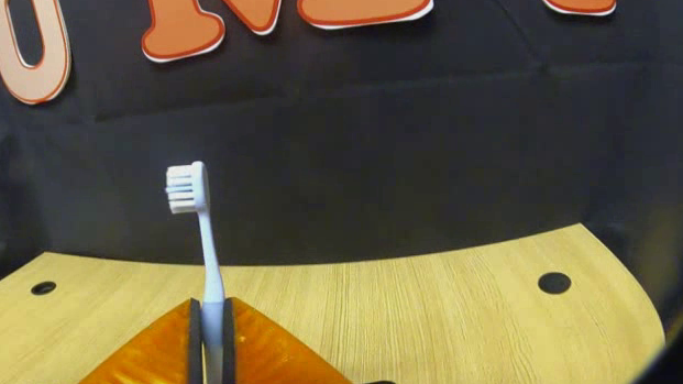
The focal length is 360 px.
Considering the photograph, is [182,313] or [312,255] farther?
[312,255]

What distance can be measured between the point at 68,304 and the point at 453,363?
55.6 centimetres

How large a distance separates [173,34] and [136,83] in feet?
0.324

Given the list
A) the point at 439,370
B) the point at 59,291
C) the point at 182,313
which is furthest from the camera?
the point at 59,291

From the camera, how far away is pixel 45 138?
44.5 centimetres

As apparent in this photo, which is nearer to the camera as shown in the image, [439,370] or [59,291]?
[439,370]

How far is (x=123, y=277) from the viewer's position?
0.498 metres

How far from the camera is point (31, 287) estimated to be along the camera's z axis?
0.435 metres

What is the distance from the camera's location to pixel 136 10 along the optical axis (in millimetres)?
354

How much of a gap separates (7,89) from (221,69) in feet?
1.506

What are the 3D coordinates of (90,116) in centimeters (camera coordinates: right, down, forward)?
(-37.5, -12.9, 42.3)

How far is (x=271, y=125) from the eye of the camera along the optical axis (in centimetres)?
43.3

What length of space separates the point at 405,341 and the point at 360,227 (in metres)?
0.198

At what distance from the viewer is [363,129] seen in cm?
43.3

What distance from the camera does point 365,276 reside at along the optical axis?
1.621 feet

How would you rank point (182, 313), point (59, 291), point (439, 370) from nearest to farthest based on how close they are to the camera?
point (182, 313) < point (439, 370) < point (59, 291)

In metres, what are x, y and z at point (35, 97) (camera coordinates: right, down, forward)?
(-0.505, -0.178, 0.407)

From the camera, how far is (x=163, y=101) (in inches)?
16.35

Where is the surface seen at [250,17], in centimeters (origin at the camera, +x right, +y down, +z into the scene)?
(-9.3, -23.2, 35.8)

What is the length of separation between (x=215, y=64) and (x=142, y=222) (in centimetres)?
32.3

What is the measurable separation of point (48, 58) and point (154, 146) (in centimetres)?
26.0

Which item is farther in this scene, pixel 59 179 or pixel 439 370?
pixel 59 179

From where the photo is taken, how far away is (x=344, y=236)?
1.682 ft
